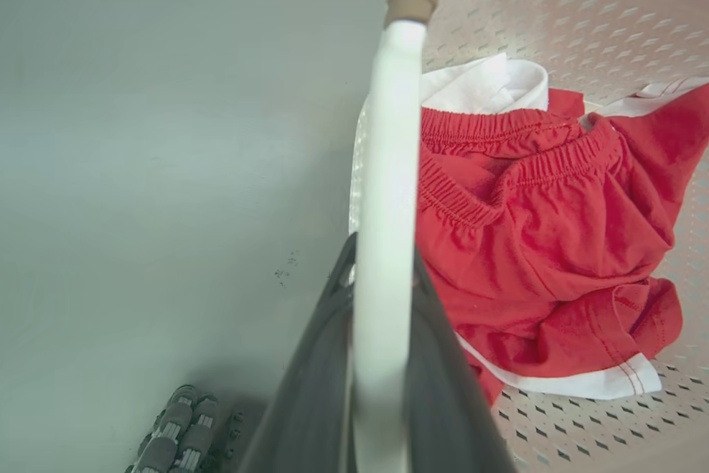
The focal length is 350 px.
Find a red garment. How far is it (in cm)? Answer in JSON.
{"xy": [550, 199], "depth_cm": 18.9}
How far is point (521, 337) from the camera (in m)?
0.215
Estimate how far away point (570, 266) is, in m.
0.193
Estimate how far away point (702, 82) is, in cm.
20.4
